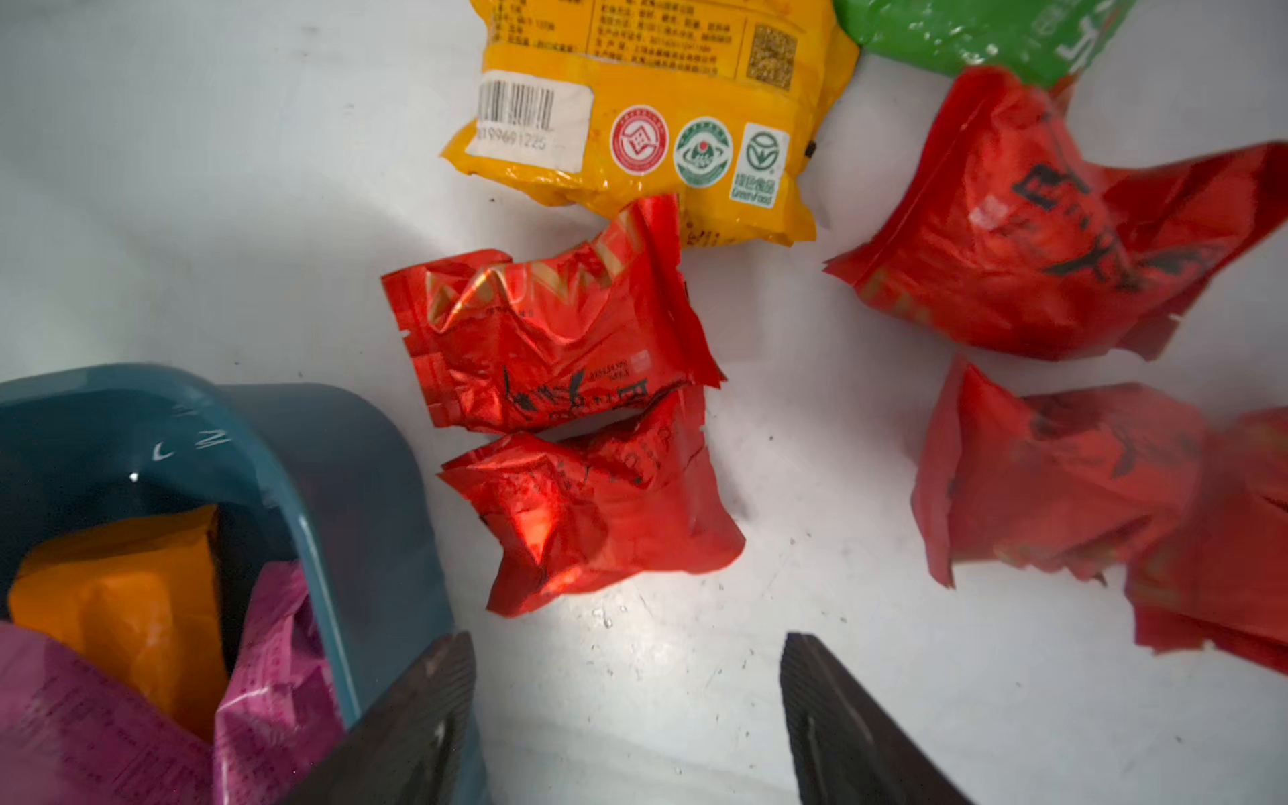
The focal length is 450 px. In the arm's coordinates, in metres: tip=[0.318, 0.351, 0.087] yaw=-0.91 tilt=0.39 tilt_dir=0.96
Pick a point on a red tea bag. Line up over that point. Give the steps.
Red tea bag: at (601, 507)
Going straight down, the gripper lands at: (657, 541)
Error right in the picture: about -0.013 m
Error up in the picture: about 0.021 m
Picture right, in the arm's axes = (cos(yaw), sin(yaw)) = (cos(-0.91), sin(-0.91)) = (0.614, -0.790)
Picture up, in the arm's axes = (-sin(yaw), cos(yaw)) = (0.790, 0.614)
Move = error right * picture right + error up * picture up = -0.013 * (0.614, -0.790) + 0.021 * (0.790, 0.614) = (0.009, 0.023) m
New position = tip + move = (0.318, 0.351) + (0.009, 0.023) = (0.327, 0.374) m
Length of the move = sqrt(0.009^2 + 0.023^2) = 0.025 m
Lined up before moving (within 0.02 m)? 0.025 >= 0.02, so no
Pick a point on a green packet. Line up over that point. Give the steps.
Green packet: at (1044, 40)
Going straight down, the gripper lands at: (657, 541)
Error right in the picture: about 0.092 m
Error up in the picture: about 0.128 m
Picture right, in the arm's axes = (cos(yaw), sin(yaw)) = (cos(-0.91), sin(-0.91)) = (0.614, -0.790)
Picture up, in the arm's axes = (-sin(yaw), cos(yaw)) = (0.790, 0.614)
Move = error right * picture right + error up * picture up = 0.092 * (0.614, -0.790) + 0.128 * (0.790, 0.614) = (0.158, 0.006) m
New position = tip + move = (0.318, 0.351) + (0.158, 0.006) = (0.476, 0.357) m
Length of the move = sqrt(0.158^2 + 0.006^2) = 0.158 m
Lined up before moving (within 0.02 m)? 0.158 >= 0.02, so no
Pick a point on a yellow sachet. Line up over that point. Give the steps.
Yellow sachet: at (637, 98)
Going straight down, the gripper lands at: (657, 541)
Error right in the picture: about -0.004 m
Error up in the picture: about 0.121 m
Picture right, in the arm's axes = (cos(yaw), sin(yaw)) = (cos(-0.91), sin(-0.91)) = (0.614, -0.790)
Picture up, in the arm's axes = (-sin(yaw), cos(yaw)) = (0.790, 0.614)
Move = error right * picture right + error up * picture up = -0.004 * (0.614, -0.790) + 0.121 * (0.790, 0.614) = (0.093, 0.077) m
New position = tip + move = (0.318, 0.351) + (0.093, 0.077) = (0.411, 0.428) m
Length of the move = sqrt(0.093^2 + 0.077^2) = 0.121 m
Lined up before moving (within 0.02 m)? 0.121 >= 0.02, so no
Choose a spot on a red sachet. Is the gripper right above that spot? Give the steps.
Red sachet: at (543, 342)
Going straight down, the gripper lands at: (657, 541)
Error right in the picture: about -0.027 m
Error up in the picture: about 0.063 m
Picture right, in the arm's axes = (cos(yaw), sin(yaw)) = (cos(-0.91), sin(-0.91)) = (0.614, -0.790)
Picture up, in the arm's axes = (-sin(yaw), cos(yaw)) = (0.790, 0.614)
Move = error right * picture right + error up * picture up = -0.027 * (0.614, -0.790) + 0.063 * (0.790, 0.614) = (0.033, 0.060) m
New position = tip + move = (0.318, 0.351) + (0.033, 0.060) = (0.351, 0.411) m
Length of the move = sqrt(0.033^2 + 0.060^2) = 0.068 m
Lined up (within 0.02 m)? 0.068 >= 0.02, so no
